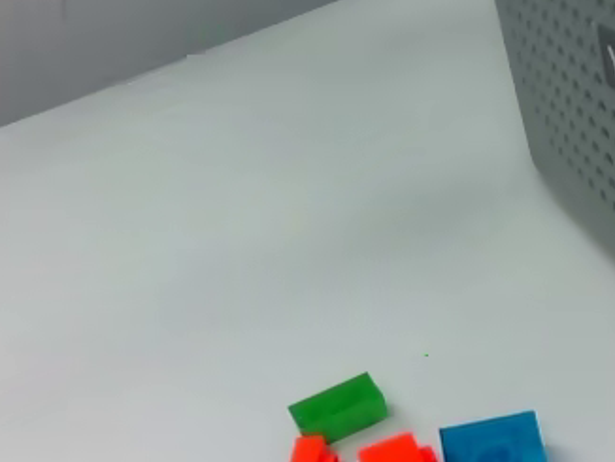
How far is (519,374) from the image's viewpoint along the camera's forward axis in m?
0.395

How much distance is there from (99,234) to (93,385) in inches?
4.82

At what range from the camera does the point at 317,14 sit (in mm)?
734

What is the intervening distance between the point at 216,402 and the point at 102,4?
0.477 metres

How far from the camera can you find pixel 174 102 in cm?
68.0

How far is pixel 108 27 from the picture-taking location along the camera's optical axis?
841 mm

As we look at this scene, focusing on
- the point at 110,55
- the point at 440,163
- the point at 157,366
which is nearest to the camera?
the point at 157,366

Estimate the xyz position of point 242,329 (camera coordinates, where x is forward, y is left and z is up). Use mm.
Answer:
(464, 26, -40)

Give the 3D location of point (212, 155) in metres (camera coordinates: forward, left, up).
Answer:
(0.604, 0.050, 0.040)

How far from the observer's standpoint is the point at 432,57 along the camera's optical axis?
628 millimetres

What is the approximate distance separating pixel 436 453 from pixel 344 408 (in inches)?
1.50

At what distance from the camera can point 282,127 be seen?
23.97 inches

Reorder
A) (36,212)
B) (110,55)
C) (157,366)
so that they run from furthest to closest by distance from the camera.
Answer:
(110,55) > (36,212) > (157,366)

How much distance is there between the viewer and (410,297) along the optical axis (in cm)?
44.9

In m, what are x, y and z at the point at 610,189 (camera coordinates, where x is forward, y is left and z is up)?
(0.396, -0.105, 0.014)

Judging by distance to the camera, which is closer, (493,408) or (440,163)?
(493,408)

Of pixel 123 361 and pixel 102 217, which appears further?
pixel 102 217

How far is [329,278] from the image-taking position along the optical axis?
1.565ft

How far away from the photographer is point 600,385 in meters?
0.379

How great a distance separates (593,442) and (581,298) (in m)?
0.072

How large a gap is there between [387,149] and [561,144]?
0.136m

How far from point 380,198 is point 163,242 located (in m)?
0.106
